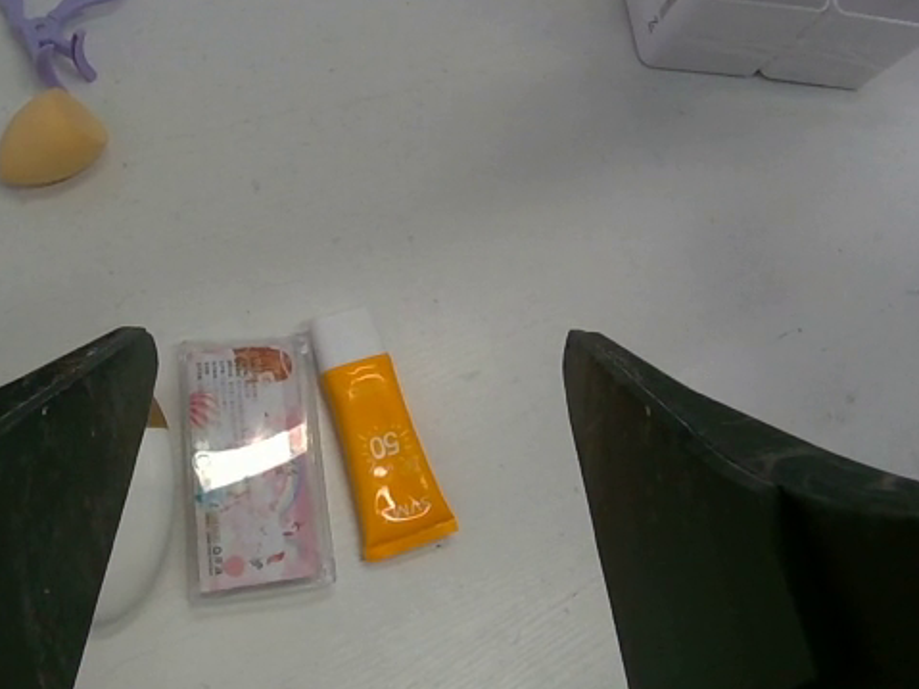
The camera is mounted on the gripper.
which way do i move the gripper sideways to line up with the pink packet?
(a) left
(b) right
(a) left
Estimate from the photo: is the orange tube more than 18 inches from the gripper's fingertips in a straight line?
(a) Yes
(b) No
(b) No
